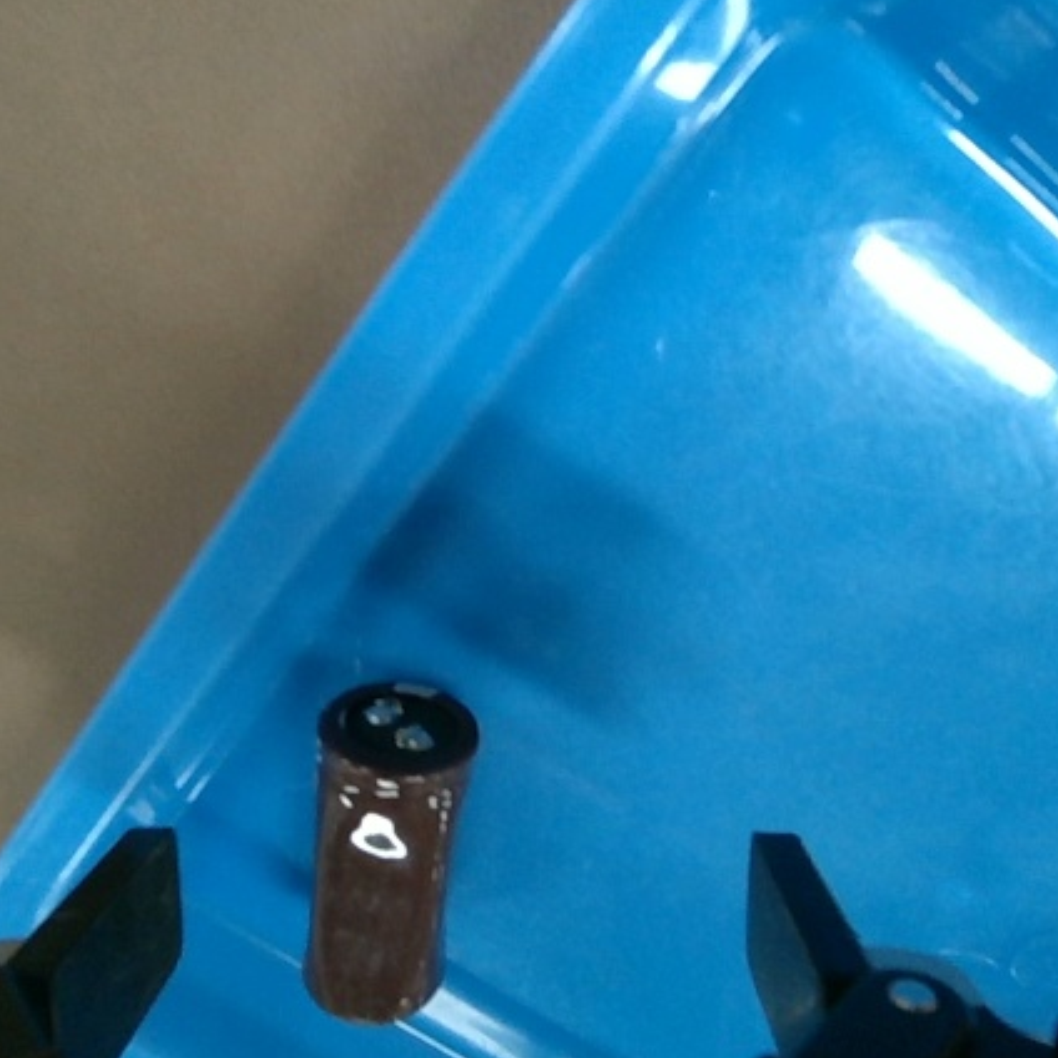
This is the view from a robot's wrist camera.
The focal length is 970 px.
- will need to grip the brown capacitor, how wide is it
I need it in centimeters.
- 2.4 centimetres
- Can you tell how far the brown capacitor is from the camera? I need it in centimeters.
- 17.1 centimetres
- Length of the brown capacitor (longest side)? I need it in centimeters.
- 6.5 centimetres
